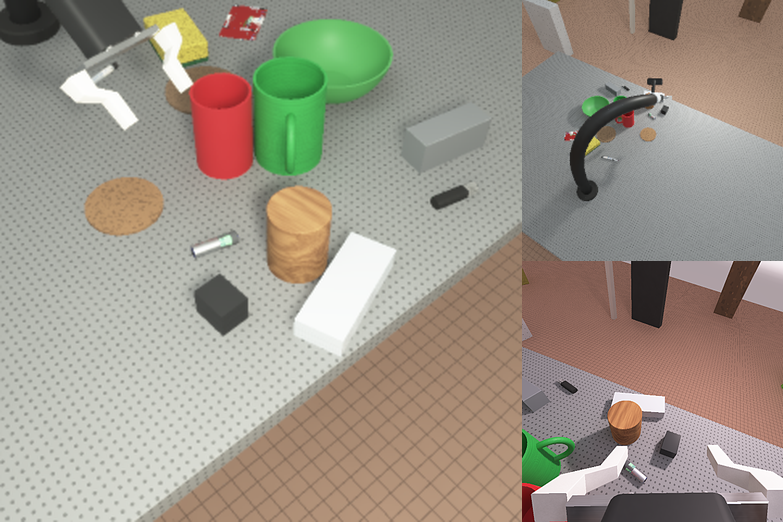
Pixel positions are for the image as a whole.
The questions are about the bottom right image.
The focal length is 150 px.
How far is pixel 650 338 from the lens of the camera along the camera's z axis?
5.655 feet

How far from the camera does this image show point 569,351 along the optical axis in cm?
143.1

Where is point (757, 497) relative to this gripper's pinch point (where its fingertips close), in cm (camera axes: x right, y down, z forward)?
(3.7, -0.1, -5.9)

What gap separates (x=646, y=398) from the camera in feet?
1.215

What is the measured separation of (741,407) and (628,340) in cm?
133.1

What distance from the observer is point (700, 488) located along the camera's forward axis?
0.275 m

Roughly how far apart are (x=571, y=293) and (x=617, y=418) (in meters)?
2.716

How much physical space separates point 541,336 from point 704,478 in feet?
6.043

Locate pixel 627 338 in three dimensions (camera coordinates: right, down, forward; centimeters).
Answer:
(-27.3, -59.4, 167.6)

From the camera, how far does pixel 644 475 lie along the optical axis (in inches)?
10.82

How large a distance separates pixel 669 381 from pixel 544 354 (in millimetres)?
1107

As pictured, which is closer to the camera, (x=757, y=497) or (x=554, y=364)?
(x=757, y=497)

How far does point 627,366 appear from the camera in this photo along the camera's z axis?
1.378m

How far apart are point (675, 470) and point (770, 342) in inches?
104.75

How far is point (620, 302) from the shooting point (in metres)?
2.260

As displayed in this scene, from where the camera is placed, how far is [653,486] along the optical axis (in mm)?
274

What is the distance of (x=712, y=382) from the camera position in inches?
53.26

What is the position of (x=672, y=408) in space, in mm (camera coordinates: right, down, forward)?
(55, 47, 389)

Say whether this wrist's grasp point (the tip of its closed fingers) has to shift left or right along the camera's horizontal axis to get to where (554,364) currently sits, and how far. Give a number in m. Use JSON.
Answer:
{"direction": "left", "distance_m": 0.291}

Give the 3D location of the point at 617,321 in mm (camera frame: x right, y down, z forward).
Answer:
(-429, -877, 1892)

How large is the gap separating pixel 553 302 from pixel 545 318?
42.2cm
